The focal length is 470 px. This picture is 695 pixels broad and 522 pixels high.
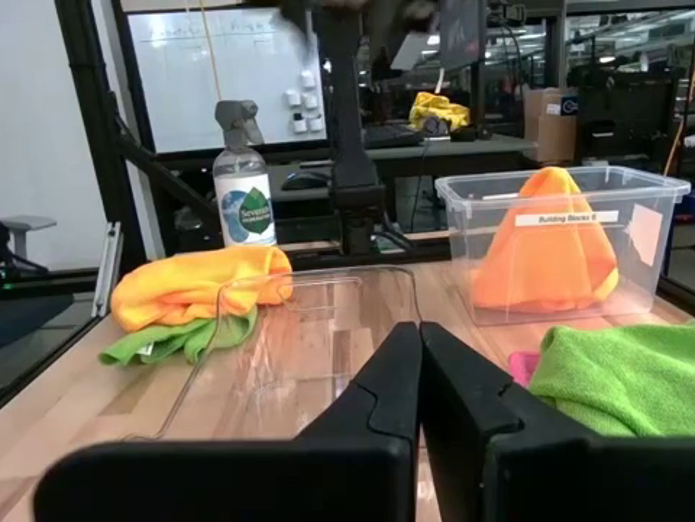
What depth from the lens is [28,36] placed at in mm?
2896

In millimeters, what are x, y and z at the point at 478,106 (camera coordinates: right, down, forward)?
(398, -466, 1399)

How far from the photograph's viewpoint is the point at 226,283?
58.8 centimetres

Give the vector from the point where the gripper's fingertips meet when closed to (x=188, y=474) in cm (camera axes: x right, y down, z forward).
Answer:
(-2.9, -0.3, -7.3)

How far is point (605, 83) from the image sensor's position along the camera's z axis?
2.11 m

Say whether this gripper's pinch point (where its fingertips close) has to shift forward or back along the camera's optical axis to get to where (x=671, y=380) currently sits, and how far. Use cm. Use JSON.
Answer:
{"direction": "forward", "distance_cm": 22.4}

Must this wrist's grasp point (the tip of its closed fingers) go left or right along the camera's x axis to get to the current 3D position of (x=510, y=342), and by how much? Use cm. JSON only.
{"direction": "right", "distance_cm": 15.9}

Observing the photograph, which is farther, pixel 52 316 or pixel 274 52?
pixel 274 52

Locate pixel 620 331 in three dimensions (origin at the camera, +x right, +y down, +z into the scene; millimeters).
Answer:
(264, 68, 438)

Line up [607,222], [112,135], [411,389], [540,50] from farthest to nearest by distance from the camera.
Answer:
1. [540,50]
2. [112,135]
3. [607,222]
4. [411,389]

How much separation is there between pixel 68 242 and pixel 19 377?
122.27 inches

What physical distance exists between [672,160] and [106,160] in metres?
2.52

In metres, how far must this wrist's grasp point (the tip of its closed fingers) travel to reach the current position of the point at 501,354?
0.40

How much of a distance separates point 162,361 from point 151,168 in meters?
0.34

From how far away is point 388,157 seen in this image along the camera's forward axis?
1102 millimetres

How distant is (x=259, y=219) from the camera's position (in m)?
0.66

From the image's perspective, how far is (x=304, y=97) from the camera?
3.46 meters

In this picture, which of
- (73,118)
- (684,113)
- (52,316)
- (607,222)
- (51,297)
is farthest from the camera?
(73,118)

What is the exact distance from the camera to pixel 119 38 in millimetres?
3333

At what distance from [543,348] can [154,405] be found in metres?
0.36

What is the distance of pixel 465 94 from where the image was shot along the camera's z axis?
155.7 centimetres

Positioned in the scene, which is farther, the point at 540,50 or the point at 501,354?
the point at 540,50

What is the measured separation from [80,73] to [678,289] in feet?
2.79

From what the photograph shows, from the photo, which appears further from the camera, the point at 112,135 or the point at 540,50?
the point at 540,50

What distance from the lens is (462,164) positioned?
1.10 metres

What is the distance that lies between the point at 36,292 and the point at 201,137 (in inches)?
115.59

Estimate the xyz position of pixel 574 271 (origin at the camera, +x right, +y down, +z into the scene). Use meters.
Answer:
(0.246, 0.012, 0.495)
